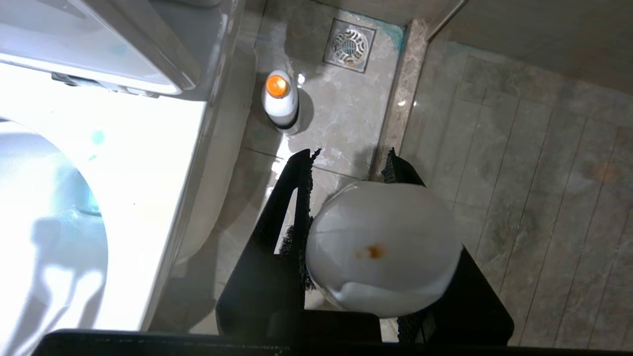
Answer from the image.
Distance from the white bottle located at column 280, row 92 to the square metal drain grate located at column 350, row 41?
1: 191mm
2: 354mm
2
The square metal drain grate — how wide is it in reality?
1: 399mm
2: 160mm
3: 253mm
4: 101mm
4
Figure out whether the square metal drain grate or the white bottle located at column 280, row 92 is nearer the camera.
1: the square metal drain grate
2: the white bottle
2
